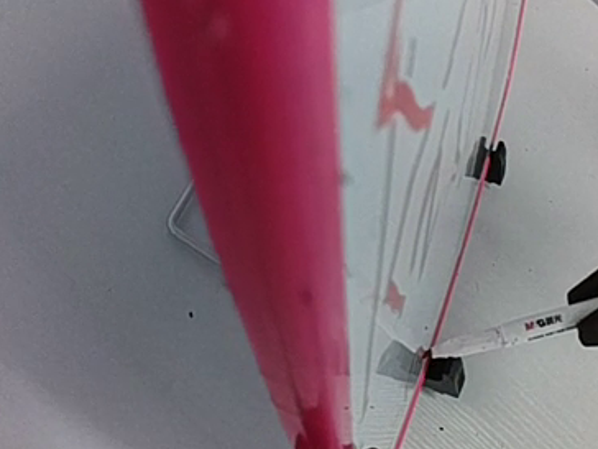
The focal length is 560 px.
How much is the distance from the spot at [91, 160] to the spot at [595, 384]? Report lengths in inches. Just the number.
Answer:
13.3
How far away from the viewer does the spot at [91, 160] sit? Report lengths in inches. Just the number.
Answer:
11.4
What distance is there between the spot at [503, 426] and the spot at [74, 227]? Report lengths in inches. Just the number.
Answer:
10.1
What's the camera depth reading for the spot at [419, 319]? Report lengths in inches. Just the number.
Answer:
11.6
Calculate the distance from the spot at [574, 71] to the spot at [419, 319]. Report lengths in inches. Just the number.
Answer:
13.7
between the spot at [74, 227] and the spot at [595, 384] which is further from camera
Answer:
spot at [595, 384]
